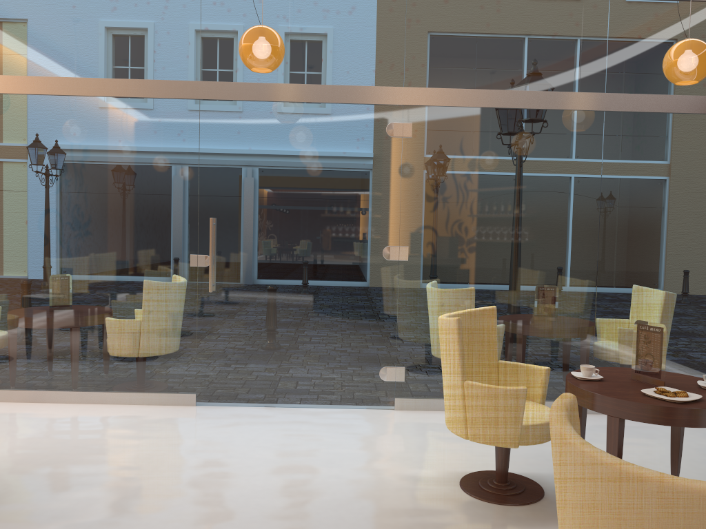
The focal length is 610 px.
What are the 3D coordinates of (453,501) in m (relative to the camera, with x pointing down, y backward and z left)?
(1.30, -3.36, -0.55)

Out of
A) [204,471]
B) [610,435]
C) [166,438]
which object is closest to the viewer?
[610,435]

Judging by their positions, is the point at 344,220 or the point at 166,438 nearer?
the point at 166,438

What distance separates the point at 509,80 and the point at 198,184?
265cm

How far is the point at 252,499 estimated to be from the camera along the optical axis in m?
3.32

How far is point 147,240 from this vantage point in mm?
4963

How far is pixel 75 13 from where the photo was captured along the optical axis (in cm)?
486

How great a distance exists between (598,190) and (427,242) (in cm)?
146

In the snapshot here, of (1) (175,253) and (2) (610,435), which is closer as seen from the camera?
(2) (610,435)

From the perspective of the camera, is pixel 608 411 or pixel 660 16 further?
pixel 660 16

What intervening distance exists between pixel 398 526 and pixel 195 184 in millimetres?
3112

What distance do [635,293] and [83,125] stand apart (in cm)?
470

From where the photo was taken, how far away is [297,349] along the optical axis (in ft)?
16.5

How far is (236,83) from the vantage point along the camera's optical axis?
4.90 meters

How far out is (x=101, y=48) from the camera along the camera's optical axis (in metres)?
4.88

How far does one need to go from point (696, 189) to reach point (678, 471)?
2497 mm

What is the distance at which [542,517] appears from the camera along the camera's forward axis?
3183 mm

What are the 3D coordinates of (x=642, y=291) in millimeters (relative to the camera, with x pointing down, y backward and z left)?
(219, -5049, -2389)

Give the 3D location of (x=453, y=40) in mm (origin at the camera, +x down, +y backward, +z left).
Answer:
(-1800, -4920, -807)

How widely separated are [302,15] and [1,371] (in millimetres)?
3791

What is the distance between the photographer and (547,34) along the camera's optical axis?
194 inches

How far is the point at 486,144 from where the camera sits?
4.97m

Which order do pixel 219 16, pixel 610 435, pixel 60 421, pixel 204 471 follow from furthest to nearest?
pixel 219 16 > pixel 60 421 > pixel 204 471 > pixel 610 435
